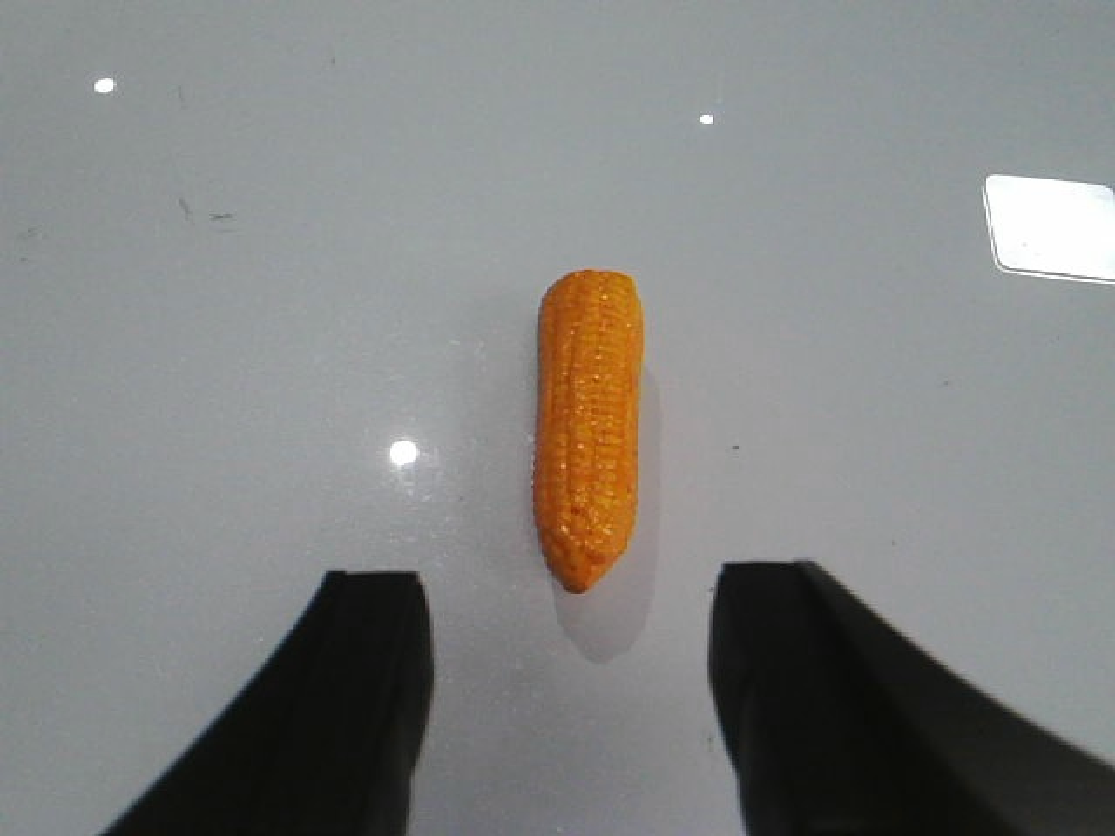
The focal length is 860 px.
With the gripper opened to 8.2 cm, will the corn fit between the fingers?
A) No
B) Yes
B)
